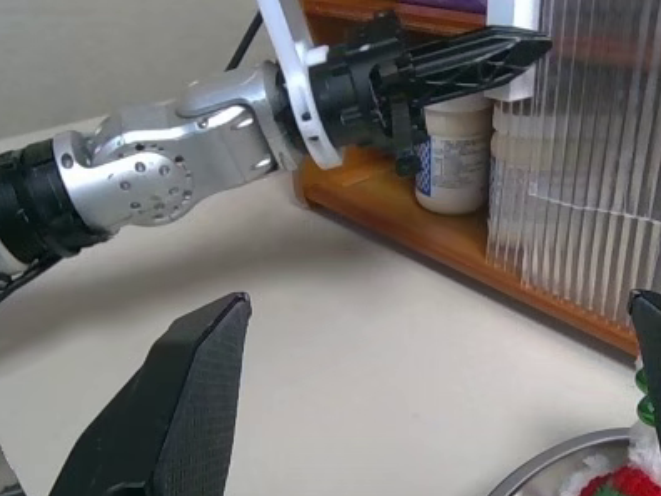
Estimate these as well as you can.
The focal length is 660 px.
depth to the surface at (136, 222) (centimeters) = 35.6
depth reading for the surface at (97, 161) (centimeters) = 33.3
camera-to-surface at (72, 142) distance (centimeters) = 33.7
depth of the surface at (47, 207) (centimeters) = 33.2
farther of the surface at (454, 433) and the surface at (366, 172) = surface at (366, 172)
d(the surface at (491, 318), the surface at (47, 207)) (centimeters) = 25.3
